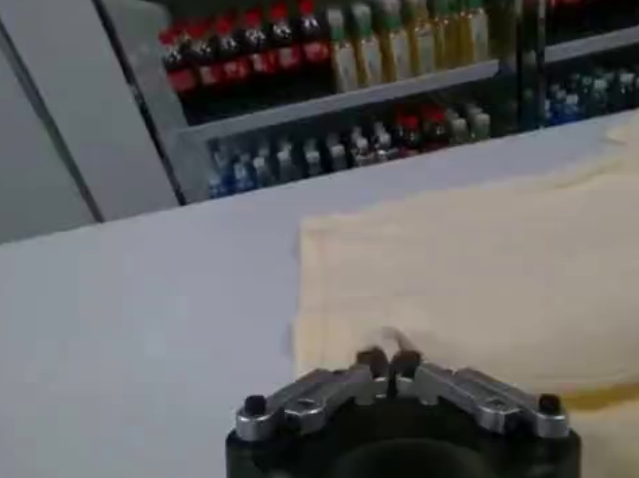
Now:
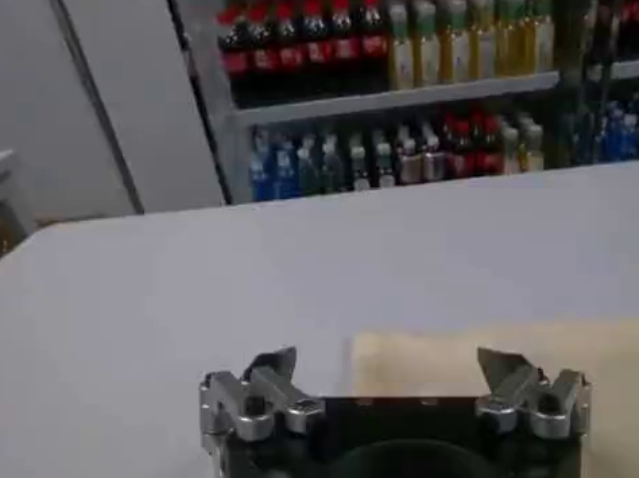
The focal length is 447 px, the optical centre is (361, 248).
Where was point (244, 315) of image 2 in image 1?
[158, 305]
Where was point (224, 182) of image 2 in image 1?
[183, 200]
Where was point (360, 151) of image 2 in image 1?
[315, 155]
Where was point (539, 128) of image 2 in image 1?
[486, 116]
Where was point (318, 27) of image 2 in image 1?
[259, 38]
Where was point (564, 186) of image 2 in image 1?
[472, 159]
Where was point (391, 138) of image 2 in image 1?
[345, 139]
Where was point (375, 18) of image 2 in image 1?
[313, 24]
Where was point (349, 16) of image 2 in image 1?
[288, 25]
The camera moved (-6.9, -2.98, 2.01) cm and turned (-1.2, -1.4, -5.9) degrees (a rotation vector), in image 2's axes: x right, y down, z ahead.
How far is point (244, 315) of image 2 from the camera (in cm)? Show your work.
In image 1: (158, 305)
Lens distortion: small
Without the rotation = (158, 305) rotated by (1.2, 1.4, 5.9) degrees = (167, 275)
Parallax in x = 167 - 244 = -77 px
Pixels from centre = 167 - 361 = -194 px
Depth = (focal length * move right - pixels from centre * move ahead) / parallax = (447 * (-6.9) - (-194) * 2.01) / (-77) = (-3084.3 - (-389.94)) / (-77) = -2694.36 / (-77) = 35.0 cm
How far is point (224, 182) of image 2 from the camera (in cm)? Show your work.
In image 1: (183, 200)
Lens distortion: small
Without the rotation = (183, 200) rotated by (1.2, 1.4, 5.9) degrees = (201, 174)
Parallax in x = 201 - 224 = -23 px
Pixels from centre = 201 - 361 = -160 px
Depth = (focal length * move right - pixels from centre * move ahead) / parallax = (447 * (-6.9) - (-160) * 2.01) / (-23) = (-3084.3 - (-321.6)) / (-23) = -2762.7 / (-23) = 120.1 cm
